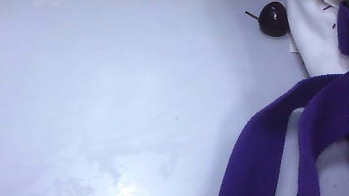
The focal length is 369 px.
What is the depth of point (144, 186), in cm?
24.2
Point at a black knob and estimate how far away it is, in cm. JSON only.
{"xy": [273, 17], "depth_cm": 33.4}
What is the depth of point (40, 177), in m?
0.249
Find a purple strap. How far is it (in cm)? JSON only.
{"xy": [308, 171], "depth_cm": 20.2}
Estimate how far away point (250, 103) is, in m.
0.288
